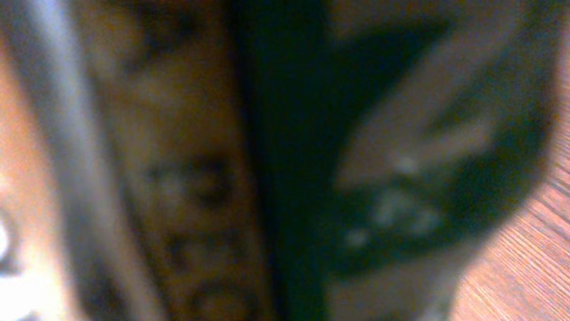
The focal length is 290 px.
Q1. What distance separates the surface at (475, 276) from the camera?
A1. Roughly 8.3 inches.

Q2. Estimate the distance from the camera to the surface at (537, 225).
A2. Roughly 7.0 inches.

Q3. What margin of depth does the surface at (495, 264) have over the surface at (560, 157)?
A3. Roughly 1.2 inches.

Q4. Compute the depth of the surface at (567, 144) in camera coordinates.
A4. Roughly 6.5 inches.

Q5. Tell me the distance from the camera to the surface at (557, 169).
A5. Roughly 6.7 inches.

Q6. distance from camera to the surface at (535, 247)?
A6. Roughly 7.1 inches.

